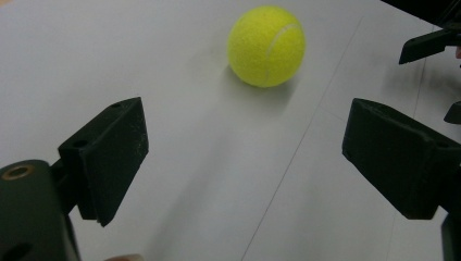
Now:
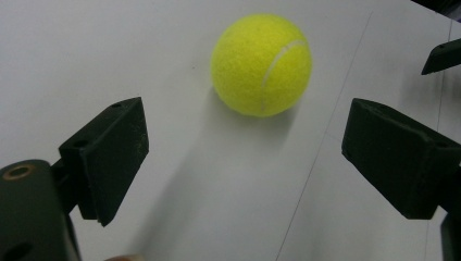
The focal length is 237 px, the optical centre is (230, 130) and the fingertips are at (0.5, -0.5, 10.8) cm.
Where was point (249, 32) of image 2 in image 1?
[257, 17]
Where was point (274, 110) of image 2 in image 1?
[276, 79]
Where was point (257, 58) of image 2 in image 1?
[263, 34]
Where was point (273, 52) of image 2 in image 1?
[275, 31]
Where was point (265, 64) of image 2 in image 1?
[269, 39]
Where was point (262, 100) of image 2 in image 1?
[266, 68]
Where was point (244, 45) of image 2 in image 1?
[253, 26]
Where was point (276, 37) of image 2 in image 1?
[277, 20]
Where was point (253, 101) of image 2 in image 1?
[260, 69]
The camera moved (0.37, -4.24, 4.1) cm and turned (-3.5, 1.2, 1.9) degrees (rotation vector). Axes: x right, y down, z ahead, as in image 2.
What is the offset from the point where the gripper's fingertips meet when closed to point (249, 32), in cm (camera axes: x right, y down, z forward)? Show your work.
Same point in image 1: (257, 17)
Lens distortion: small
Corrected for the turn = (257, 17) rotated by (3.5, -1.2, -1.9) degrees = (249, -2)
Shift in y = -2 − 32 = -34 px
Pixels from centre = -2 − 130 = -132 px
Depth = (focal length × move down − pixels from centre × move ahead) / shift = (237 × (-4.24) − (-132) × 4.1) / (-34) = (-1004.88 − (-541.2)) / (-34) = -463.68 / (-34) = 13.6 cm
Right of the camera = (x − centre x) × depth / focal length = (249 − 230) × 13.6 / 237 = 1.1 cm
Down from the camera = (y − centre y) × depth / focal length = (32 − 130) × 13.6 / 237 = -5.6 cm
Offset = (right, down, depth) − fingertips = (1.1, -5.6, 13.6) − (0.5, -0.5, 10.8) = (0.6, -5.1, 2.8) cm
Would the fingertips close on that exact spot? no
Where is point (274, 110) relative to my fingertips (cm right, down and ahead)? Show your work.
Same point in image 1: (276, 79)
Lens distortion: small
Corrected for the turn = (276, 79) rotated by (3.5, -1.2, -1.9) degrees = (270, 62)
Shift in y = 62 − 110 = -48 px
Pixels from centre = 62 − 130 = -68 px
Depth = (focal length × move down − pixels from centre × move ahead) / shift = (237 × (-4.24) − (-68) × 4.1) / (-48) = (-1004.88 − (-278.8)) / (-48) = -726.08 / (-48) = 15.1 cm
Right of the camera = (x − centre x) × depth / focal length = (274 − 230) × 15.1 / 237 = 2.8 cm
Down from the camera = (y − centre y) × depth / focal length = (110 − 130) × 15.1 / 237 = -1.3 cm
Offset = (right, down, depth) − fingertips = (2.8, -1.3, 15.1) − (0.5, -0.5, 10.8) = (2.3, -0.8, 4.3) cm
Would the fingertips close on that exact spot? no
